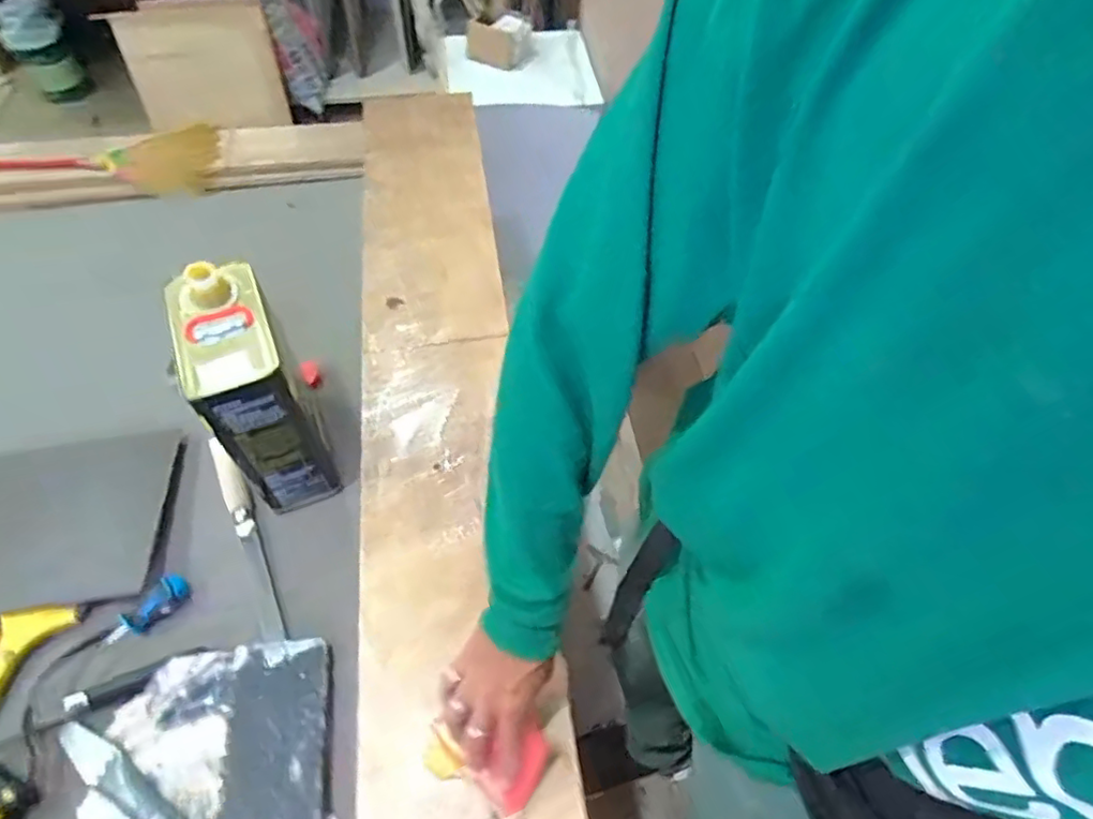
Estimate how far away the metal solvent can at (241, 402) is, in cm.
72.2
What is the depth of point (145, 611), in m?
0.691
